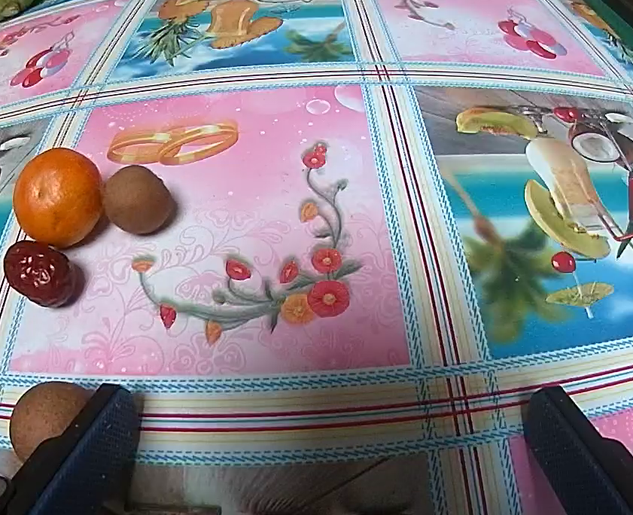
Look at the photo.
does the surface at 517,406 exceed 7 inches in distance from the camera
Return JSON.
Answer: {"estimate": false}
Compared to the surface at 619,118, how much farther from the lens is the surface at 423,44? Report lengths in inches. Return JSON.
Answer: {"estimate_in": 1.3}
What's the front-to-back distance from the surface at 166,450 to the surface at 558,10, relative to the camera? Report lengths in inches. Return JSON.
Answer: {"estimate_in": 6.0}
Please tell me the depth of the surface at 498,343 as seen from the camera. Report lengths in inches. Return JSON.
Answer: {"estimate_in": 4.8}
